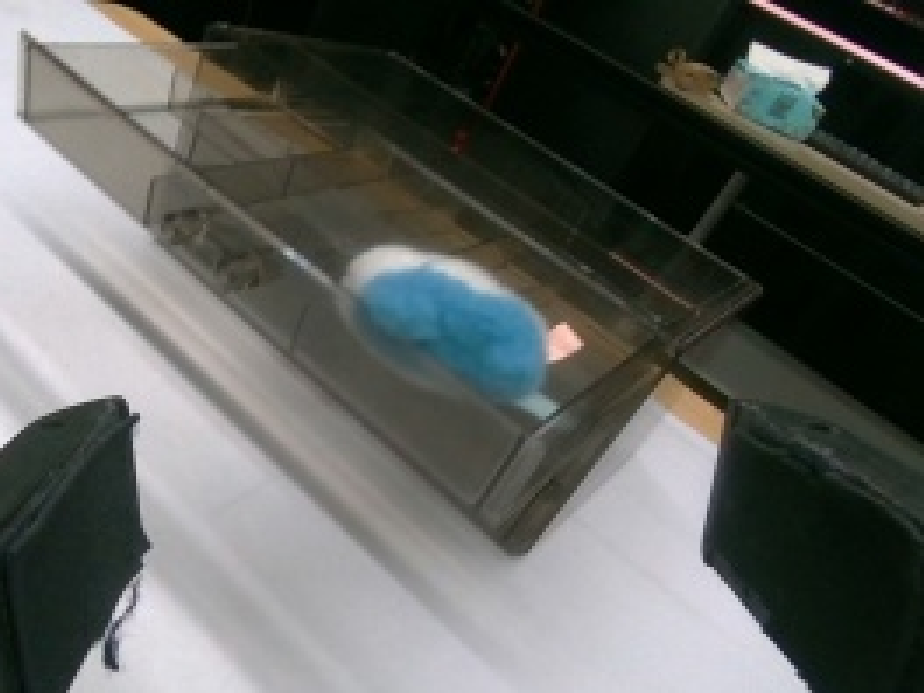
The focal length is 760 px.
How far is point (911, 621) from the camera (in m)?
0.07
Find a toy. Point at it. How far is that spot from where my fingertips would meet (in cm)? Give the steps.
Where the fingertips would meet: pixel (422, 463), depth ≈ 11.2 cm
Toy: pixel (446, 327), depth ≈ 19.8 cm
Ahead = object depth − fingertip depth = 19.8 − 11.2 = 8.6 cm
Right of the fingertips ≈ 1.3 cm
Down from the fingertips ≈ -3.0 cm
Total distance = √(ahead² + right² + down²) = √(8.6² + 1.3² + (-3.0)²) = 9.2 cm
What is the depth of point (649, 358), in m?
0.24
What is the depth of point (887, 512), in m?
0.07
